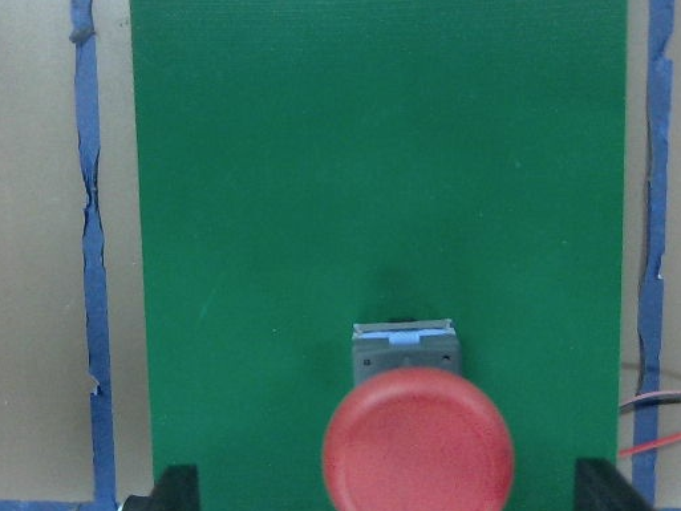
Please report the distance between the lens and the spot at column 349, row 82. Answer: 18.7cm
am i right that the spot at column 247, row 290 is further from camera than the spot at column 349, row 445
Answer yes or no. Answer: yes
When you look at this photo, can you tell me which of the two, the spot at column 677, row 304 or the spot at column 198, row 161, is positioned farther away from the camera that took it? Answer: the spot at column 677, row 304
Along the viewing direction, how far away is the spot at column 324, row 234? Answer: 19.1cm
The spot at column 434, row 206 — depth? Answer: 18.9cm
